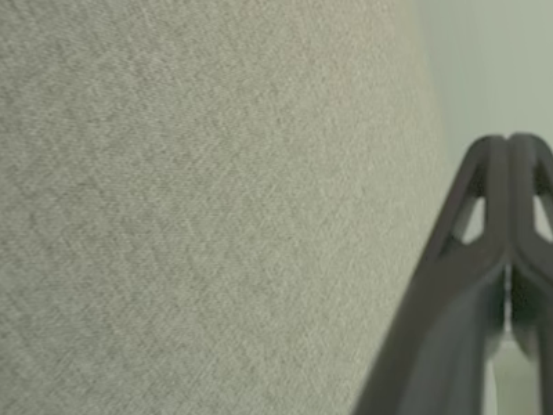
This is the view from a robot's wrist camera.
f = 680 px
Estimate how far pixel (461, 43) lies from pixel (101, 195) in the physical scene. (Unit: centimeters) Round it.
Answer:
Straight line: 64 cm.
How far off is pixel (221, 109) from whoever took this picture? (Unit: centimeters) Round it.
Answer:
22 cm from the camera.
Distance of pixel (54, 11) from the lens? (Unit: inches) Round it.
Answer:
It's roughly 7 in from the lens.
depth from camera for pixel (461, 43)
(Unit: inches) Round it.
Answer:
Roughly 29 in.
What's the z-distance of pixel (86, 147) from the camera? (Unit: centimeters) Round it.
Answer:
That's 18 cm.
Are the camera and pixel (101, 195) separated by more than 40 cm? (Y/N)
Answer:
N.
